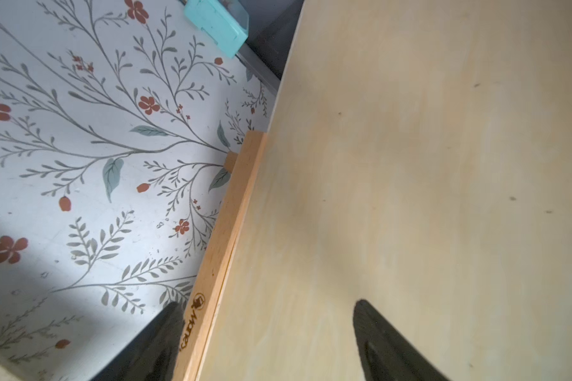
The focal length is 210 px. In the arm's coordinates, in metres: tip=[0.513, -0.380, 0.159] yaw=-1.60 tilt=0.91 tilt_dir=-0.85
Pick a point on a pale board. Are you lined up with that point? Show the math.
Pale board: at (425, 181)
Going straight down, the gripper lands at: (165, 262)
Offset right in the picture ≈ 0.102 m
Offset up in the picture ≈ 0.059 m
Picture right, in the arm's axes = (cos(yaw), sin(yaw)) = (cos(-1.60), sin(-1.60)) = (-0.029, -1.000)
Picture up, in the arm's axes = (-sin(yaw), cos(yaw)) = (1.000, -0.029)
Move = offset right × picture right + offset up × picture up = 0.102 × (-0.029, -1.000) + 0.059 × (1.000, -0.029) = (0.056, -0.104) m
Goal = tip + move = (0.513, -0.380) + (0.056, -0.104) = (0.569, -0.484) m
Length of the move = √(0.056² + (-0.104)²) = 0.118 m
Lined up (within 0.02 m)? 0.118 ≥ 0.02, so no
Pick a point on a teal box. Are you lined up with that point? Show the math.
Teal box: at (217, 24)
Going straight down, the gripper lands at: (165, 262)
Offset right in the picture ≈ 0.034 m
Offset up in the picture ≈ 0.217 m
Picture right, in the arm's axes = (cos(yaw), sin(yaw)) = (cos(-1.60), sin(-1.60)) = (-0.029, -1.000)
Picture up, in the arm's axes = (-sin(yaw), cos(yaw)) = (1.000, -0.029)
Move = offset right × picture right + offset up × picture up = 0.034 × (-0.029, -1.000) + 0.217 × (1.000, -0.029) = (0.216, -0.040) m
Goal = tip + move = (0.513, -0.380) + (0.216, -0.040) = (0.729, -0.420) m
Length of the move = √(0.216² + (-0.040)²) = 0.220 m
Lined up (within 0.02 m)? 0.220 ≥ 0.02, so no
